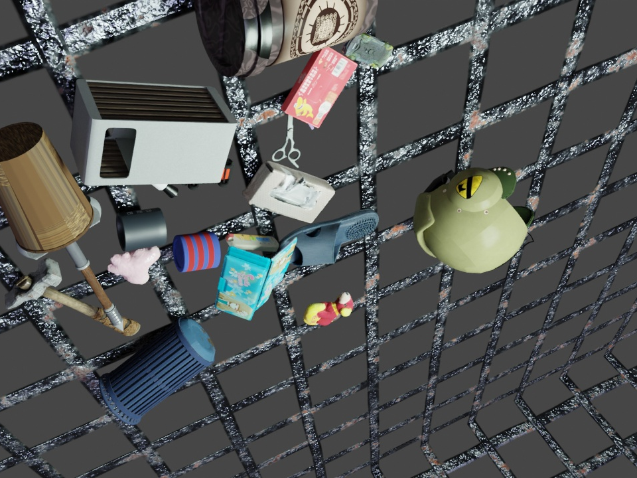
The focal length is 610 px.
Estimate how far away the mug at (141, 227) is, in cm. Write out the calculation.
Endpoints: (117, 234), (166, 225)
Real size ≈ 9.3 cm
Size in pixels = √((166 − 117)² + (234 − 225)²) = 50 px
Distance = focal length × real size / size in pixels = 610 × 9.3 / 50 = 113.5 cm
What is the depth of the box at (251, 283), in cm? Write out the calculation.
Endpoints: (216, 307), (296, 238)
Real size ≈ 23.2 cm
Size in pixels = √((296 − 216)² + (307 − 238)²) = 106 px
Distance = focal length × real size / size in pixels = 610 × 23.2 / 106 = 133.5 cm
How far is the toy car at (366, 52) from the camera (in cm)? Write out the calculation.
Endpoints: (348, 42), (389, 58)
Real size ≈ 7.7 cm
Size in pixels = √((389 − 348)² + (58 − 42)²) = 44 px
Distance = focal length × real size / size in pixels = 610 × 7.7 / 44 = 106.8 cm
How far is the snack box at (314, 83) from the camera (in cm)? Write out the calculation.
Endpoints: (339, 52), (299, 119)
Real size ≈ 13.9 cm
Size in pixels = √((339 − 299)² + (119 − 52)²) = 78 px
Distance = focal length × real size / size in pixels = 610 × 13.9 / 78 = 108.7 cm
